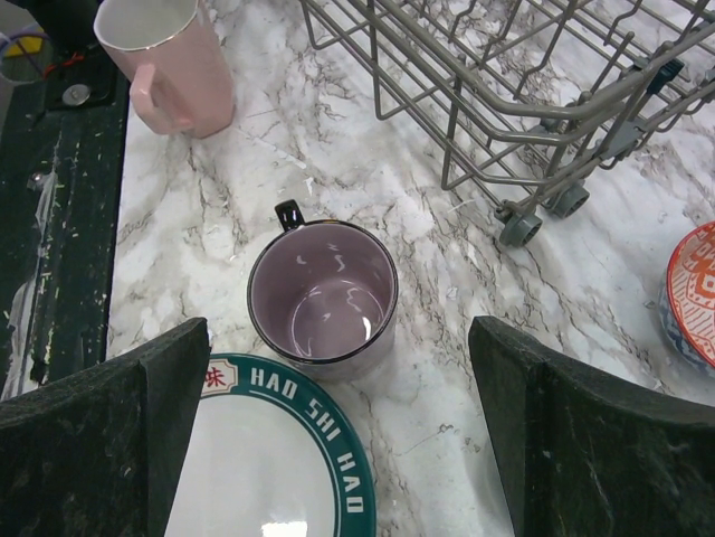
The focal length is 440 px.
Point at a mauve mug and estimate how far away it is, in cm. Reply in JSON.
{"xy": [324, 280], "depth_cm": 33.3}
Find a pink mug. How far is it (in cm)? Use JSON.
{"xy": [190, 77], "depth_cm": 34.9}
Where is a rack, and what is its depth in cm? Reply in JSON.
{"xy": [534, 92], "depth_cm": 41.1}
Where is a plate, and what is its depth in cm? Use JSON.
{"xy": [276, 467], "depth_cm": 28.8}
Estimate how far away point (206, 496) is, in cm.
28.5
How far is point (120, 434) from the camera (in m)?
0.09
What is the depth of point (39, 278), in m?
0.37
